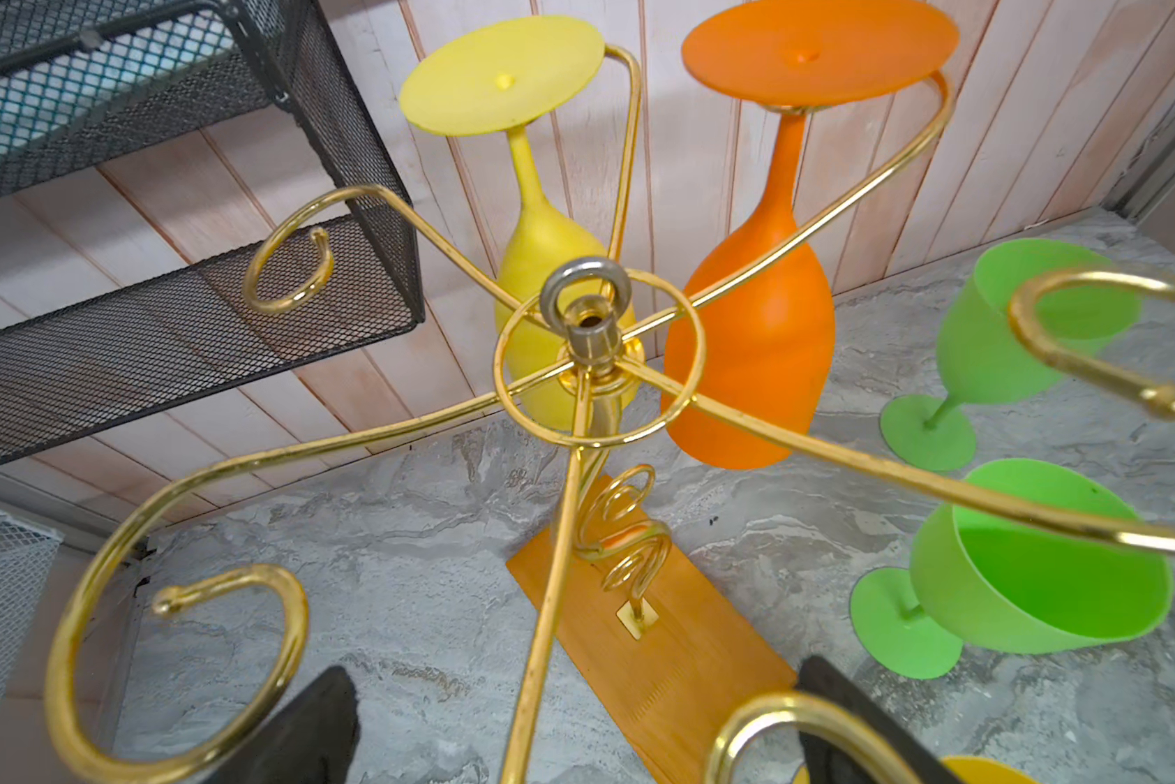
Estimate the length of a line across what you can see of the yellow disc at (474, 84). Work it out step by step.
True size ≈ 7.2 cm
Edge pixels: (402, 109), (603, 42)
Apparent size = √((603 − 402)² + (109 − 42)²) = 212 px
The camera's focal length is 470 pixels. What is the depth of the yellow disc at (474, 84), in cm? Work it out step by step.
Depth = focal length × true size ÷ apparent size = 470 × 7.2 ÷ 212 = 16.0 cm
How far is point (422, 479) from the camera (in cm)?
48.1
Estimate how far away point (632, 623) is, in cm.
36.3
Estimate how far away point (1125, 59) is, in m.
0.402
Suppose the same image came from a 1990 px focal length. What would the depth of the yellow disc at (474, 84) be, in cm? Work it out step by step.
Depth = focal length × true size ÷ apparent size = 1990 × 7.2 ÷ 212 = 67.6 cm
